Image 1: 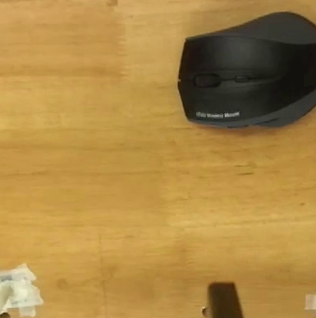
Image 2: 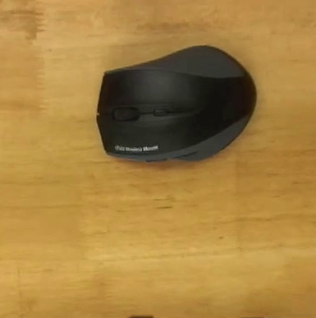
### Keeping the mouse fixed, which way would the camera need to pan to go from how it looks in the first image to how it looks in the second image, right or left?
right

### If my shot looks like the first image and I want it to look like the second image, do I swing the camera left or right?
right

